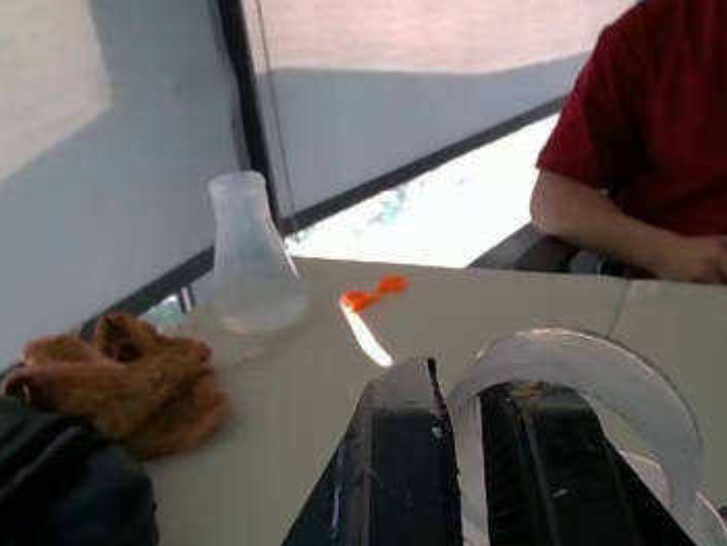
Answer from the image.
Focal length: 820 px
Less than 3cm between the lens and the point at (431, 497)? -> No.
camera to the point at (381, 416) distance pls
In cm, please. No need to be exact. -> 8cm.
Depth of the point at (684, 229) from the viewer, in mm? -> 1054mm.
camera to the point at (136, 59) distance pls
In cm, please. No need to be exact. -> 97cm.
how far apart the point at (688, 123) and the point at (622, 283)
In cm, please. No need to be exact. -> 41cm.
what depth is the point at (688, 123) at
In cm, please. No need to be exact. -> 104cm.
